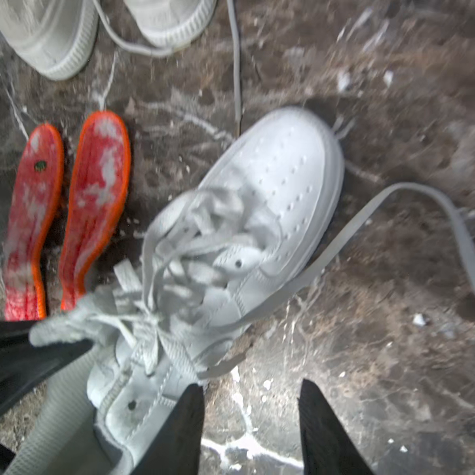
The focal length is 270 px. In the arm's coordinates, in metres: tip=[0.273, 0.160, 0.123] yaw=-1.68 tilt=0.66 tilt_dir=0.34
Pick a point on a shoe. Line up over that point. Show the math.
Shoe: at (48, 30)
Going straight down, the gripper lands at: (295, 335)
Error right in the picture ≈ -0.220 m
Error up in the picture ≈ 0.255 m
Picture right, in the arm's axes = (cos(yaw), sin(yaw)) = (cos(-1.68), sin(-1.68)) = (-0.109, -0.994)
Picture up, in the arm's axes = (-sin(yaw), cos(yaw)) = (0.994, -0.109)
Move = error right * picture right + error up * picture up = -0.220 * (-0.109, -0.994) + 0.255 * (0.994, -0.109) = (0.277, 0.191) m
Goal = tip + move = (0.273, 0.160) + (0.277, 0.191) = (0.550, 0.351) m
Distance to move = sqrt(0.277^2 + 0.191^2) = 0.336 m
Already lined up (within 0.02 m)? 0.336 >= 0.02, so no
